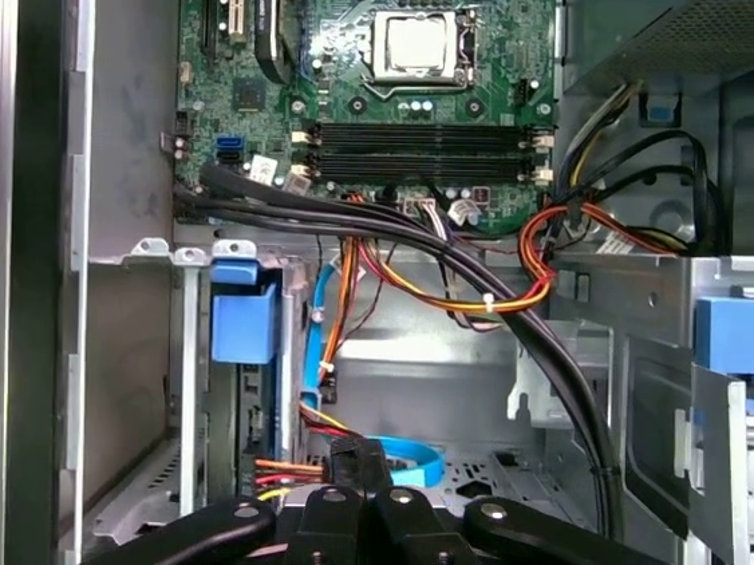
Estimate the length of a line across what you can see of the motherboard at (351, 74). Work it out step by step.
True size ≈ 24.2 cm
Edge pixels: (180, 73), (553, 77)
Apparent size = √((553 − 180)² + (77 − 73)²) = 373 px
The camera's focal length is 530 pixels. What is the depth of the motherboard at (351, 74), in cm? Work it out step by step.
Depth = focal length × true size ÷ apparent size = 530 × 24.2 ÷ 373 = 34.4 cm
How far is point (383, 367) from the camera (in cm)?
35.9
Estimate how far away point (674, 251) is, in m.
0.325
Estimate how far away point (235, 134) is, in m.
0.351
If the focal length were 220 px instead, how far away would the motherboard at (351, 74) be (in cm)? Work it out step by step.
Depth = focal length × true size ÷ apparent size = 220 × 24.2 ÷ 373 = 14.3 cm
